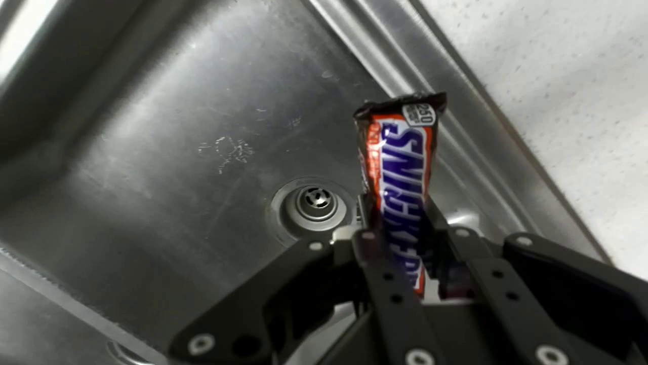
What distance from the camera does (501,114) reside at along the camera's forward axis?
25.8 centimetres

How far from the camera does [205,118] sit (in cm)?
40.6

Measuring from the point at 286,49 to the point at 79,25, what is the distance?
0.565ft

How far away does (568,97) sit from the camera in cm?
25.2

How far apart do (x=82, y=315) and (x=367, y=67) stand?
14.62 inches

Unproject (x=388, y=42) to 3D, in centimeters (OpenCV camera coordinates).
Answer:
(4.0, -8.8, 23.9)

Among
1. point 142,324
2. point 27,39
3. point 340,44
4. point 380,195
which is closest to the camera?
point 380,195

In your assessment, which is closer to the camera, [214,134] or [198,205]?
[214,134]

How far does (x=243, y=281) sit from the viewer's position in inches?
20.08

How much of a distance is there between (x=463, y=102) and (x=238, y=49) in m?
0.231

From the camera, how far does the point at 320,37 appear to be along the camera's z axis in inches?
14.18

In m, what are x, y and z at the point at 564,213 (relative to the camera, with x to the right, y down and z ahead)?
(0.187, 0.027, 0.291)

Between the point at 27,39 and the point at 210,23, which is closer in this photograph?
the point at 27,39

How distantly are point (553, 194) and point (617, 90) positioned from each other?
0.271 feet

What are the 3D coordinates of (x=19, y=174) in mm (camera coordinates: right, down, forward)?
(-315, -4, 379)

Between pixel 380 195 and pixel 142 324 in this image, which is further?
pixel 142 324

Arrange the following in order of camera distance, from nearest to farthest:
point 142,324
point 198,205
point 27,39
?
point 27,39
point 142,324
point 198,205

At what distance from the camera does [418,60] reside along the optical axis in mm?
242

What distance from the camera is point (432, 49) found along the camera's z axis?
0.239 metres

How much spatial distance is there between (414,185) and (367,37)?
13.7 centimetres

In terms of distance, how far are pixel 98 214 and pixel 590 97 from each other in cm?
50.1

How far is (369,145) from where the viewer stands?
5.54 inches

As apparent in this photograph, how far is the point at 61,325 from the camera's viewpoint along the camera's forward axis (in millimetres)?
580
